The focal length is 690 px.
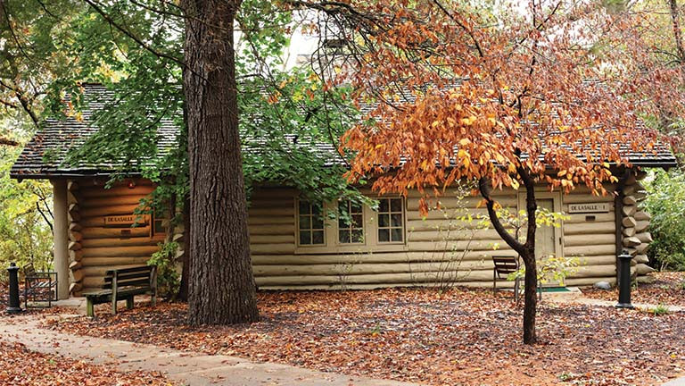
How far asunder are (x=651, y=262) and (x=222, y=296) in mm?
14946

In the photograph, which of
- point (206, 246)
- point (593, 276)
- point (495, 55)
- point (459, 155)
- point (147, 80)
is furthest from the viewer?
point (593, 276)

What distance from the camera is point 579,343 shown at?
8992 millimetres

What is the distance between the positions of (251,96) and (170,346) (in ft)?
18.4

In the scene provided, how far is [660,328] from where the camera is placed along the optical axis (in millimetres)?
10312

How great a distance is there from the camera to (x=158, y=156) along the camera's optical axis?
591 inches

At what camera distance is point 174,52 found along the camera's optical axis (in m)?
12.6

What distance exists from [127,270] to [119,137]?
2.63 metres

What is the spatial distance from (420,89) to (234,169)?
3.51 m

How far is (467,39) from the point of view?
30.3ft

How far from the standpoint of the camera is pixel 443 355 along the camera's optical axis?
8.49 metres

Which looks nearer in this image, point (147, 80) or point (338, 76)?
point (338, 76)

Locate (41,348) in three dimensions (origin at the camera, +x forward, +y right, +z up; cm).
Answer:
(1008, -439, -226)

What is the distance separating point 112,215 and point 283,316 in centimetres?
675

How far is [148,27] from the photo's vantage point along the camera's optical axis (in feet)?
40.5

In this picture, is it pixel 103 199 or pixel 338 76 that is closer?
pixel 338 76

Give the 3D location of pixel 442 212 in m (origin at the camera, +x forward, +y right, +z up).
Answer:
(16.08, 2.33, -0.45)

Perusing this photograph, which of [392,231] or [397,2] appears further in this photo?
[392,231]

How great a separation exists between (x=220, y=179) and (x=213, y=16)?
2.54 meters

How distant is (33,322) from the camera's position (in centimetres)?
1305

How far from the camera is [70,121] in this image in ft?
59.4

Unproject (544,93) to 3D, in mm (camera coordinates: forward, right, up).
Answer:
(8625, 2521, 1241)

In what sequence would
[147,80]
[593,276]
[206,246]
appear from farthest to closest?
[593,276], [147,80], [206,246]
